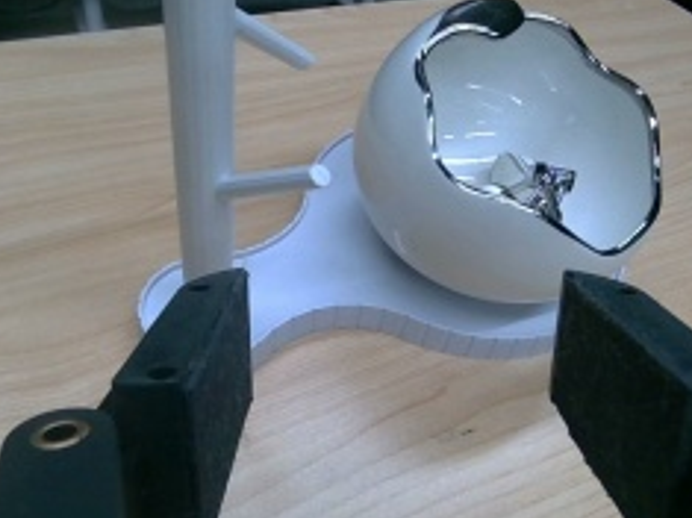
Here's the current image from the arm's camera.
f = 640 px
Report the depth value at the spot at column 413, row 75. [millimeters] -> 241mm
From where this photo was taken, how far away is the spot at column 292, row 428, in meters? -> 0.250m
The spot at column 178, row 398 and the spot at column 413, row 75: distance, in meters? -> 0.194m
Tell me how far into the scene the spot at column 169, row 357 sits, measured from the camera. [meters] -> 0.076m
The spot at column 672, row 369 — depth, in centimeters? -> 7.4cm
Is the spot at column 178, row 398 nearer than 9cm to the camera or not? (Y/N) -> Y
